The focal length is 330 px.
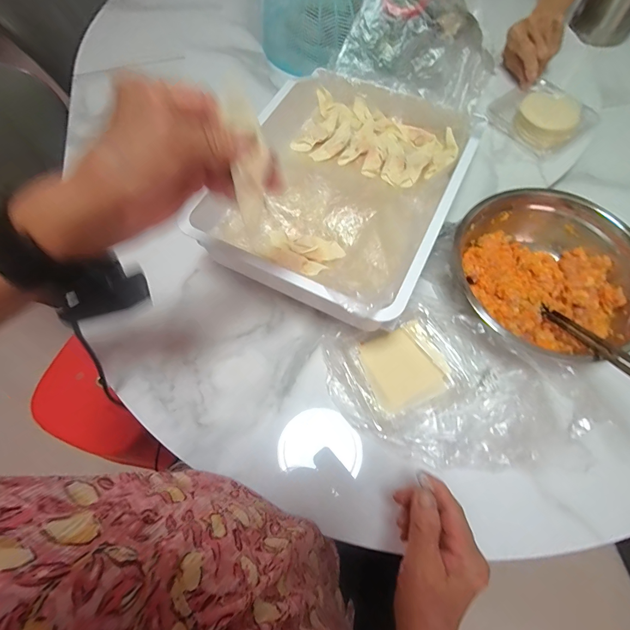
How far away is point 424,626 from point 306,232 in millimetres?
402

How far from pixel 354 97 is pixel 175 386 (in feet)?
1.65

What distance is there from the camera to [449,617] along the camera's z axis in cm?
24.3

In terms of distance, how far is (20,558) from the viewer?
6.11 inches

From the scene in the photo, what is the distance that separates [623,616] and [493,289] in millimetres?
1344

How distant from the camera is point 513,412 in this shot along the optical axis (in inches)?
14.85

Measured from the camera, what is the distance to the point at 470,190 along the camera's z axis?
0.48 meters

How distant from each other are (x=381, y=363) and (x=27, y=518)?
0.35 m

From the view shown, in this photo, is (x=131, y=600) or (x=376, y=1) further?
(x=376, y=1)

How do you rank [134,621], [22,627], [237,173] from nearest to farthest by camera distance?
1. [22,627]
2. [134,621]
3. [237,173]

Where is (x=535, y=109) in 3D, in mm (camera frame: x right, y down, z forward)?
(342, -319, 516)

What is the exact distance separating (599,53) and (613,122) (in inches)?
9.10

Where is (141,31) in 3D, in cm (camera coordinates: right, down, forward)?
(-38.2, -62.6, 73.4)

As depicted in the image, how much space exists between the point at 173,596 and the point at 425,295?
394 mm

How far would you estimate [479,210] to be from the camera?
432mm

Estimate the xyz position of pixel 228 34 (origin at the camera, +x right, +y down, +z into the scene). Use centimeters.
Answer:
(-19.8, -64.5, 76.4)

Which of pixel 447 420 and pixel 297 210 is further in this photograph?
pixel 297 210

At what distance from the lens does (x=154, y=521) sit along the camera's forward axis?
223 mm

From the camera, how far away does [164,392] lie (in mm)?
425

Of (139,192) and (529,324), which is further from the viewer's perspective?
(529,324)

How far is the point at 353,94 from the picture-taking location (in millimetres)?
519

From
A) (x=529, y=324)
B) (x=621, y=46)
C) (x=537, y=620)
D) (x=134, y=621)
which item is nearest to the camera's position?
(x=134, y=621)

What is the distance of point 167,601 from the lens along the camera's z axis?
18.5cm
